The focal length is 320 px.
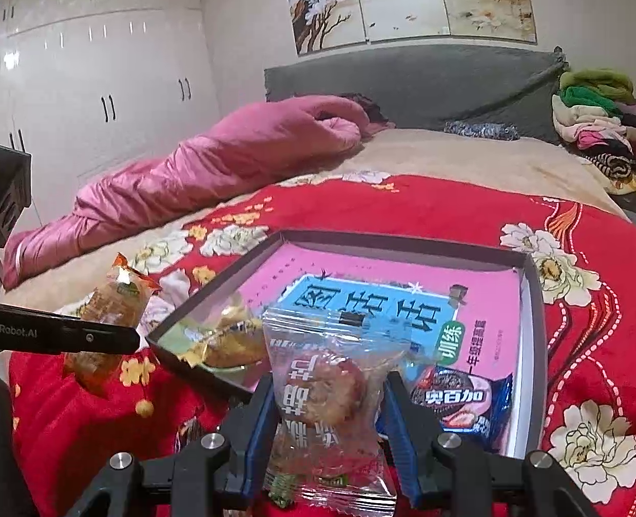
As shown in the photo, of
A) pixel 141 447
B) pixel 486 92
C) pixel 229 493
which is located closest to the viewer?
pixel 229 493

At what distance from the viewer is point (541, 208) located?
0.443m

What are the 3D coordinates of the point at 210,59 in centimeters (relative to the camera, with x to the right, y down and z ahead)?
(-106.2, -199.8, 254.5)

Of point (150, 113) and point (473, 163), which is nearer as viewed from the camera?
point (473, 163)

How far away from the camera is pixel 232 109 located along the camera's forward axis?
2.676 metres

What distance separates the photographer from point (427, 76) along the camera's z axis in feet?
5.603

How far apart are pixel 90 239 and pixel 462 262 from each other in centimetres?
85.6

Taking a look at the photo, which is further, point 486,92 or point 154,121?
point 154,121

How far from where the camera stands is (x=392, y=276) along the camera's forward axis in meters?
0.318

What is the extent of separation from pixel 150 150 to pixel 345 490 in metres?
2.748

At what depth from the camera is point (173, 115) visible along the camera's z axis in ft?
7.729

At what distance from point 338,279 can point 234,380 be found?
0.167 metres

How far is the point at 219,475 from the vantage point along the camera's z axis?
0.199 ft

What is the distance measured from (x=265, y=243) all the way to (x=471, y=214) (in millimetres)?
307

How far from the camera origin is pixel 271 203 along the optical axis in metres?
0.600

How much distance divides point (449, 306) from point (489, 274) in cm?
6.4

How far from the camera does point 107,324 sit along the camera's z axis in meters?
0.174

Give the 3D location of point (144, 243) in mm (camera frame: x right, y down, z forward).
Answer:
(-398, -45, 648)

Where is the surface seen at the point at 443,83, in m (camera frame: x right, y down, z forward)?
(0.768, -1.139, 1.667)

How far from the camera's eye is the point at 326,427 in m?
0.102

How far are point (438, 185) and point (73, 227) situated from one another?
0.923 metres

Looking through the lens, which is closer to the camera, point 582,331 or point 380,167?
point 582,331

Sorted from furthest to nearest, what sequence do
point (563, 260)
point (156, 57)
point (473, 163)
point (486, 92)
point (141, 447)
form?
point (156, 57) > point (486, 92) > point (473, 163) > point (563, 260) > point (141, 447)
